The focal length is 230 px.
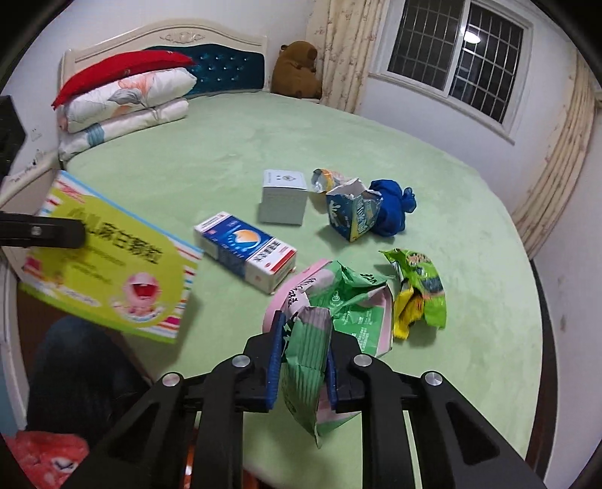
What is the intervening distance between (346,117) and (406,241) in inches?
48.39

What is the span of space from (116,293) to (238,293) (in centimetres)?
13.3

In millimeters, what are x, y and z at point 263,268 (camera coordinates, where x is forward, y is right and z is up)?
(230, -42, -7)

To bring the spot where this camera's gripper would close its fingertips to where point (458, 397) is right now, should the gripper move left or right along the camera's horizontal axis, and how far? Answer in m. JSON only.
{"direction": "right", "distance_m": 0.048}

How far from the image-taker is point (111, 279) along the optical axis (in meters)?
0.119

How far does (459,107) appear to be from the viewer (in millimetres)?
1352

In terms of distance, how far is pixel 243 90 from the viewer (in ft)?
4.814

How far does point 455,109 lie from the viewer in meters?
1.389

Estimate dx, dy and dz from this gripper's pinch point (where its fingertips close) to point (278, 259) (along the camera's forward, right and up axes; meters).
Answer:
(0.113, -0.028, 0.038)

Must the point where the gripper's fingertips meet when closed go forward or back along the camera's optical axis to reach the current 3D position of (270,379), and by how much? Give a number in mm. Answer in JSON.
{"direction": "back", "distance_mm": 59}

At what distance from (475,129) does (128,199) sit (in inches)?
92.71

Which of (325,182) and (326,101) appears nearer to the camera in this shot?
(325,182)

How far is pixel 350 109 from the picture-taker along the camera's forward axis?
1.837m

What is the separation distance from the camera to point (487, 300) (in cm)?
28.8

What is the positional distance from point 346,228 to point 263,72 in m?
2.027

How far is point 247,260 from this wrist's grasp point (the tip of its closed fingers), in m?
0.126

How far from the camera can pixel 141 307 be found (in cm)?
13.7

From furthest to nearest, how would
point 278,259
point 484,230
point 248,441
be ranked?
point 484,230, point 278,259, point 248,441

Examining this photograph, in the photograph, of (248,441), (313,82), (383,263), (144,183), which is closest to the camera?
(248,441)

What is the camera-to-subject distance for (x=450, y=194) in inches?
23.23

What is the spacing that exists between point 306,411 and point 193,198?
1.238ft

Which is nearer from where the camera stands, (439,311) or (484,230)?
(439,311)

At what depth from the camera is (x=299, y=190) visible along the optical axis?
0.304 m

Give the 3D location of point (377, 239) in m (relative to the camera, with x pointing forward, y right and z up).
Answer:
(0.345, 0.112, 0.035)

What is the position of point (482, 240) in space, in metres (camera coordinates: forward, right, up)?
(0.427, 0.422, 0.048)

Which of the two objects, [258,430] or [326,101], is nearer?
[258,430]

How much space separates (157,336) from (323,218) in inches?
11.29
